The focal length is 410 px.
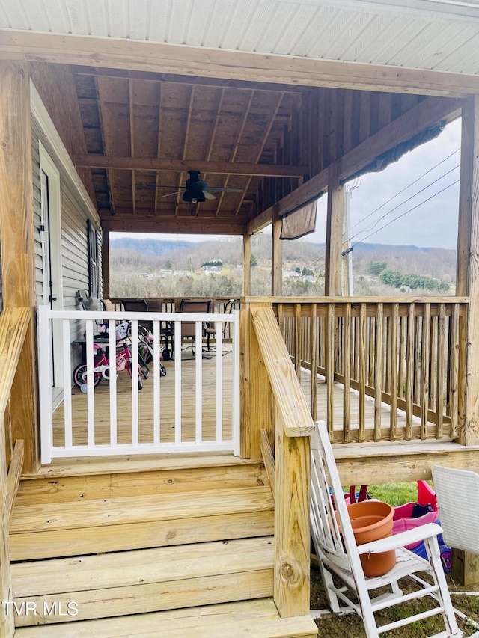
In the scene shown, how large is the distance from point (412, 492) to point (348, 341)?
289 centimetres

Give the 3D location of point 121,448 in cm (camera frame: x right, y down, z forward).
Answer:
(-68, 75, 239)

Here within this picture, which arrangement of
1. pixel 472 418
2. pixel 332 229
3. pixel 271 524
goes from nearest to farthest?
pixel 271 524 → pixel 472 418 → pixel 332 229

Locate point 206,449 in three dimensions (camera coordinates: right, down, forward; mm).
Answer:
(-200, 782, 2484)

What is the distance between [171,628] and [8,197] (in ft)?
7.33

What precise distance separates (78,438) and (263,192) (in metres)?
7.25

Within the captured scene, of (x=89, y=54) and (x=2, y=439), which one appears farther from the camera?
(x=89, y=54)

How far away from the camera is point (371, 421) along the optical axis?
3.39 m

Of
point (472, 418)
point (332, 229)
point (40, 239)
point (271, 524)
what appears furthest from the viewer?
point (332, 229)

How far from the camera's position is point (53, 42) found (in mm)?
2146

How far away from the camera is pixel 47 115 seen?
3316 millimetres

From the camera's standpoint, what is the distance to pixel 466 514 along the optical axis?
257 centimetres

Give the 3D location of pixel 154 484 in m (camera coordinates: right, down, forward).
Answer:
(-0.48, 0.93, 2.33)

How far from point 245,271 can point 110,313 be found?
7911mm

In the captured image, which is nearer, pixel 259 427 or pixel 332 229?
pixel 259 427

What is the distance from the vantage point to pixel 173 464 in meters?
2.36

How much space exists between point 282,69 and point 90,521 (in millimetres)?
2701

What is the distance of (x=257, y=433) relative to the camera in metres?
2.50

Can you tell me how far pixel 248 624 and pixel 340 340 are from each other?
138 inches

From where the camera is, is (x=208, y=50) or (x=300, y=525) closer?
(x=300, y=525)

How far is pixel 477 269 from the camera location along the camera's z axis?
2793 mm

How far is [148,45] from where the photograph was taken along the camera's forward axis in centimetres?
223

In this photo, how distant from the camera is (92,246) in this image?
24.3 feet
